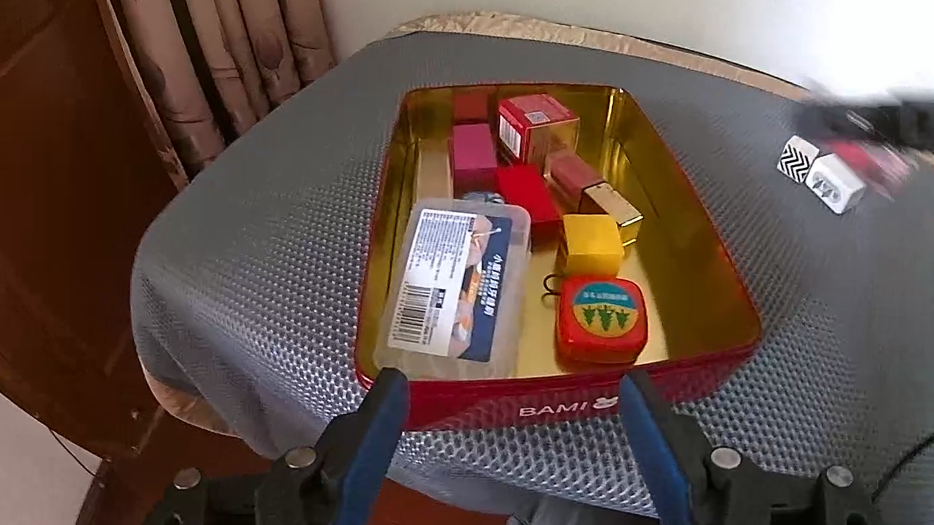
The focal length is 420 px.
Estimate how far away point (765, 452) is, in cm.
16.1
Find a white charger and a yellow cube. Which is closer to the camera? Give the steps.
White charger: at (836, 190), depth ≈ 27.2 cm
Yellow cube: at (591, 241), depth ≈ 21.5 cm
Compare the depths: 21.5 < 27.2
Closer: yellow cube
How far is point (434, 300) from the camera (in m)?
0.173
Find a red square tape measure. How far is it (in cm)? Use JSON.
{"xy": [602, 320], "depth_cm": 19.4}
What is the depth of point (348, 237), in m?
0.257
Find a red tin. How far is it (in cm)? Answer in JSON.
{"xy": [466, 408], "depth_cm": 15.5}
